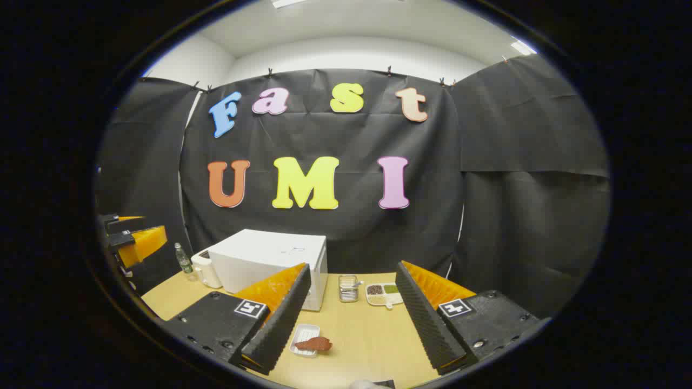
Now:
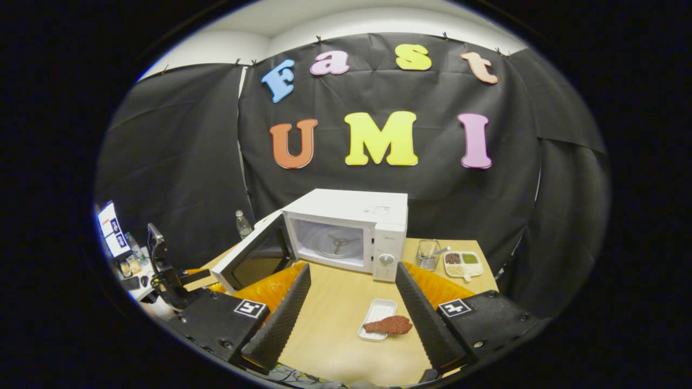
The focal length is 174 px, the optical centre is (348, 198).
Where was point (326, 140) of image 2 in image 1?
[256, 183]
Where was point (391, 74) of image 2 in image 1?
[322, 117]
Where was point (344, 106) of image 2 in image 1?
[275, 149]
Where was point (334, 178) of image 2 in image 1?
[263, 219]
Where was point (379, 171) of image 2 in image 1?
[303, 214]
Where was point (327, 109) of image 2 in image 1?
[260, 151]
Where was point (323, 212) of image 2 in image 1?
[244, 253]
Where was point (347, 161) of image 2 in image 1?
[274, 204]
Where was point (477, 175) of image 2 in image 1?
[395, 214]
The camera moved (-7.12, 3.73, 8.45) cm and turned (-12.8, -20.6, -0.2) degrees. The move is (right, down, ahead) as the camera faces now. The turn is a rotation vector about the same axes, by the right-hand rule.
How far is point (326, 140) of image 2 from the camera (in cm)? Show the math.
In image 1: (256, 183)
Lens distortion: too large to triangulate
Depth ≈ 87.6 cm
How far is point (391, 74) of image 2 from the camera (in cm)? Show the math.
In image 1: (322, 117)
Lens distortion: too large to triangulate
Depth ≈ 67.4 cm
